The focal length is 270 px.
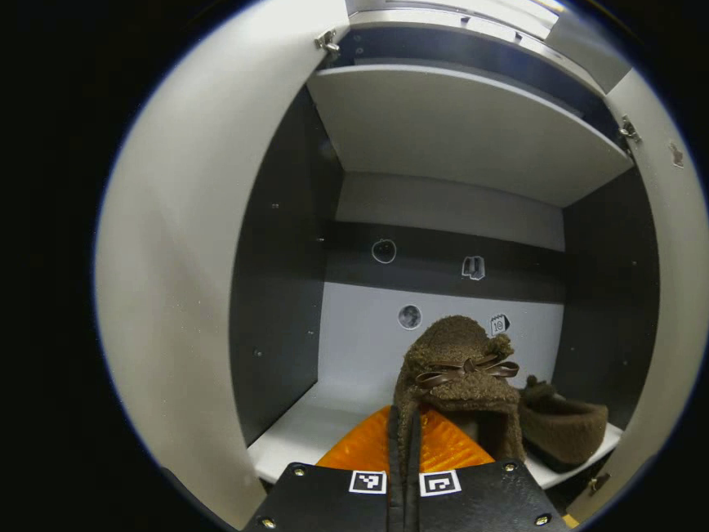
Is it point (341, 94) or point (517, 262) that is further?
point (517, 262)

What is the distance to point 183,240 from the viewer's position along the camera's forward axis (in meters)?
0.139

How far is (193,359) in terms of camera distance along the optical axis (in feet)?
0.485

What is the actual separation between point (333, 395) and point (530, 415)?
290 mm

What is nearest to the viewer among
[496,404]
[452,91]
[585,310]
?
[496,404]

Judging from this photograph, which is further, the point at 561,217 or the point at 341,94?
the point at 561,217

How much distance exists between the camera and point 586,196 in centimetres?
32.0

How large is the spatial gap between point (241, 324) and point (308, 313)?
155 millimetres

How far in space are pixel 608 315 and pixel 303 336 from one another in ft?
1.545

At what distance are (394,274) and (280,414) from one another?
28.9 cm

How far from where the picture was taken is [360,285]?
40.8cm

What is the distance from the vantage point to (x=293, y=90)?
0.209 m

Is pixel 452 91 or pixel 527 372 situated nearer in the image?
pixel 452 91

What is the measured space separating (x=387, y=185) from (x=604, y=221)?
0.391 m

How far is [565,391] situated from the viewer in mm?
301

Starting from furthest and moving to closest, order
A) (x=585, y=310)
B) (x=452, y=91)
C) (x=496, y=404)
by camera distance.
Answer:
(x=585, y=310) > (x=452, y=91) > (x=496, y=404)

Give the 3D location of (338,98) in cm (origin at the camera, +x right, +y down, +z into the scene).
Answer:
(-3.0, -23.4, 25.8)

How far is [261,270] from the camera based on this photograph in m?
0.237

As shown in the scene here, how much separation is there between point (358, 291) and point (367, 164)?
0.798 ft

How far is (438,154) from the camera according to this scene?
0.354 meters

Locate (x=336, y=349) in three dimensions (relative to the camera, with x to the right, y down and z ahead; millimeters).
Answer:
(-32, 152, 400)

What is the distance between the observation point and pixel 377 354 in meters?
0.396

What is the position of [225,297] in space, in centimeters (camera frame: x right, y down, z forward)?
(-10.3, 2.6, 18.7)
